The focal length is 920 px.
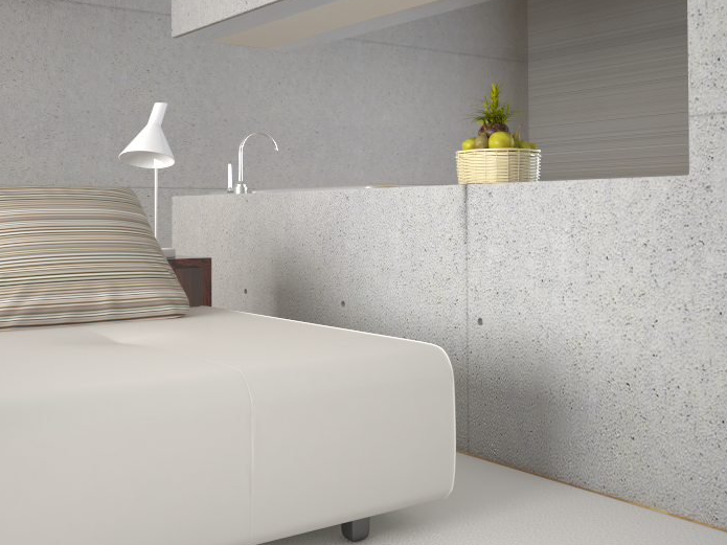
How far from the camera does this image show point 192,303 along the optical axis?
404 cm

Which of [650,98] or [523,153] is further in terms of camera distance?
[650,98]

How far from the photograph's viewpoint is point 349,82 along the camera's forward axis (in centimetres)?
734

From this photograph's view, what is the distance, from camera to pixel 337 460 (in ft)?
8.00

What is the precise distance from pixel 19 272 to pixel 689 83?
2.24 m

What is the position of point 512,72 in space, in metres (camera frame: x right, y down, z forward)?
(1.37, -1.84, 8.47)

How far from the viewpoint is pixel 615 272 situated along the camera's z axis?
298 centimetres

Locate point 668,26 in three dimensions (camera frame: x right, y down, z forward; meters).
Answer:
(2.46, -1.98, 7.40)

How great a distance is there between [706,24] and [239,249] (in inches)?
111

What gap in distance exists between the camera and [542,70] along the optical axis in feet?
27.8

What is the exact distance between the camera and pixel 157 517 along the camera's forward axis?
2.13 metres

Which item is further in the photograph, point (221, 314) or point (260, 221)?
point (260, 221)

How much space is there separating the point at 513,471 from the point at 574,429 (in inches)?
11.9

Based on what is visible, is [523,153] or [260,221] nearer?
[523,153]

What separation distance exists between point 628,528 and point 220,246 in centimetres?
289

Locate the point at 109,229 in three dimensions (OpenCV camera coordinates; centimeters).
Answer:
(-95, -16, 341)

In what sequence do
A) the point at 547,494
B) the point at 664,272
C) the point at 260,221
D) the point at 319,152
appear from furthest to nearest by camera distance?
1. the point at 319,152
2. the point at 260,221
3. the point at 547,494
4. the point at 664,272

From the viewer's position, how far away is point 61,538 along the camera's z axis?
1998 millimetres

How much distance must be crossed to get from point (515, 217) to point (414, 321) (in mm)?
692

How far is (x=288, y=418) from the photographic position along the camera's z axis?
2339mm

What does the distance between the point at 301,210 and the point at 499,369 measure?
55.4 inches

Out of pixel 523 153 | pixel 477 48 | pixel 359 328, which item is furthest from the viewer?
pixel 477 48

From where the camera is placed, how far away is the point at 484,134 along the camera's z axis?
3.83 meters
